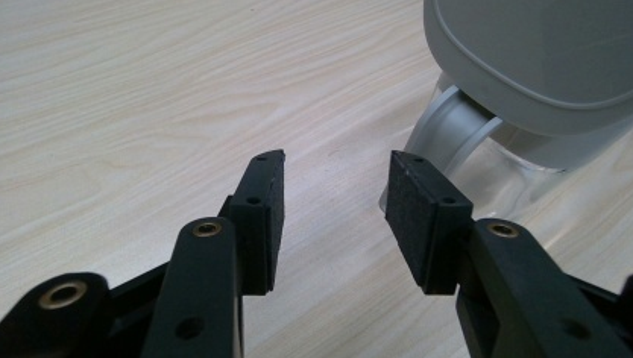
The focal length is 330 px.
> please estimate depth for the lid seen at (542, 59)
approximately 9.6 centimeters
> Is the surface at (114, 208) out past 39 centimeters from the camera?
no
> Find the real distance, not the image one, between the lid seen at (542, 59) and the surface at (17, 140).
approximately 28.6 centimeters
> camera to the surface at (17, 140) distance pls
approximately 21.2 centimeters
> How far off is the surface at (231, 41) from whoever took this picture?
approximately 28.3 centimeters
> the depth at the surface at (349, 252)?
approximately 18.2 centimeters
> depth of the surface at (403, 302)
approximately 16.8 centimeters
